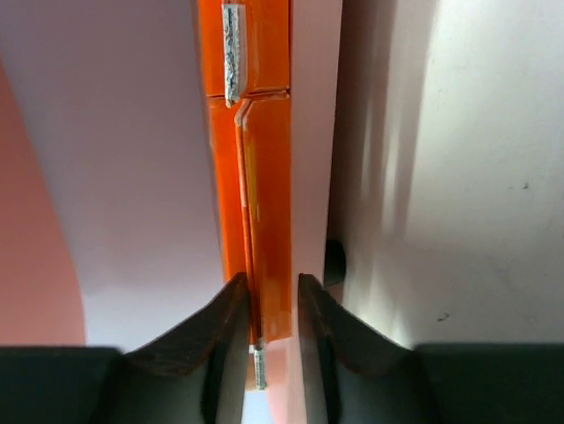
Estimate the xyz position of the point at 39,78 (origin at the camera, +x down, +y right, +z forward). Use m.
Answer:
(-0.090, -0.163, 0.273)

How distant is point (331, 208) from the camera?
19.6 centimetres

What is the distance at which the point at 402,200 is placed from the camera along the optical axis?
125 mm

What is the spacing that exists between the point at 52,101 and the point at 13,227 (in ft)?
0.296

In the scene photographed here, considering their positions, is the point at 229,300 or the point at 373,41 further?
the point at 373,41

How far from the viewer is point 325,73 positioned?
13.4cm

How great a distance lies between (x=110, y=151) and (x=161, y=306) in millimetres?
164

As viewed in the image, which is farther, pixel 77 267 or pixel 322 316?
pixel 77 267

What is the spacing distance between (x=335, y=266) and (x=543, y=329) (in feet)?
0.356

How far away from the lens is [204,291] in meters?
0.396

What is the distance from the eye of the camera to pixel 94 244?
34.5 cm

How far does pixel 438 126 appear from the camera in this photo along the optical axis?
10.2cm

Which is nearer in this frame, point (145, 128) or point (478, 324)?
point (478, 324)

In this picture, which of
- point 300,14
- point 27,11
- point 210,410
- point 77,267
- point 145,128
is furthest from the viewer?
point 77,267

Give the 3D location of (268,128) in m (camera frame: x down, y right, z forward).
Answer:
(-0.024, -0.004, 0.117)

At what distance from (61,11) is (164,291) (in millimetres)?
241

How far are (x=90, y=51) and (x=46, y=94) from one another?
0.144 feet

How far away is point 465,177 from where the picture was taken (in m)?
0.093

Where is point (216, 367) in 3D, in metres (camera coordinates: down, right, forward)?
(0.032, -0.013, 0.083)

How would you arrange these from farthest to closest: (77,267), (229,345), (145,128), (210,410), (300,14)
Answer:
(77,267) → (145,128) → (300,14) → (229,345) → (210,410)

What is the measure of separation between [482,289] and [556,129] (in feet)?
0.127

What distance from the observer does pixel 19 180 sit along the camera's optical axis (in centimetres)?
28.3

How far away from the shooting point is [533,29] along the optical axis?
0.234 ft
